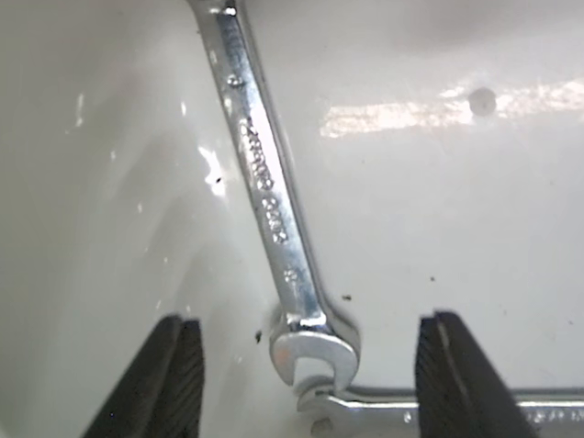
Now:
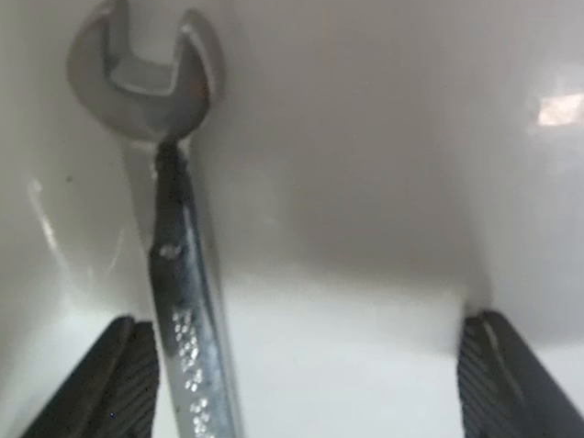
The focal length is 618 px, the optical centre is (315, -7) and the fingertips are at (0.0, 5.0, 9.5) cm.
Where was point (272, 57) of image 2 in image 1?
out of view
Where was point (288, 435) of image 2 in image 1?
[347, 220]
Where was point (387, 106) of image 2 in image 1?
out of view
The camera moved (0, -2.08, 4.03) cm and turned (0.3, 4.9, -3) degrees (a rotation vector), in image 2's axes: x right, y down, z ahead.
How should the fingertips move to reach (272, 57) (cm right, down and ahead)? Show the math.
Match in image 1: out of view, so can't triangulate
Estimated depth ~ 8.6 cm
Right of the camera = (x - centre x) * depth / focal length = (272 - 315) * 8.6 / 618 = -0.6 cm
Down from the camera = (y - centre y) * depth / focal length = (57 - (-7)) * 8.6 / 618 = 0.9 cm
Offset = (right, down, depth) - fingertips = (-0.6, 0.9, 8.6) - (0.0, 5.0, 9.5) = (-0.6, -4.1, -0.9) cm
Would closing now pinch that exact spot? no
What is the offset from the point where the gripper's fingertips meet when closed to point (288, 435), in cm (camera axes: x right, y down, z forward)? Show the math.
Match in image 1: (347, 220)
Lens distortion: small
Corrected for the turn = (347, 220) rotated by (-0.3, -4.9, 3) degrees = (282, 224)
Shift in y = 224 - 435 = -211 px
Pixels from centre = 224 - (-7) = 231 px
Depth = (focal length * move down - pixels from centre * move ahead) / shift = (618 * (-2.08) - 231 * 4.03) / (-211) = (-1285.44 - 930.93) / (-211) = -2216.37 / (-211) = 10.5 cm
Right of the camera ~ -0.4 cm
Down from the camera ~ 7.1 cm
Offset = (right, down, depth) - fingertips = (-0.4, 7.1, 10.5) - (0.0, 5.0, 9.5) = (-0.4, 2.1, 1.0) cm
Would closing now pinch that exact spot? no
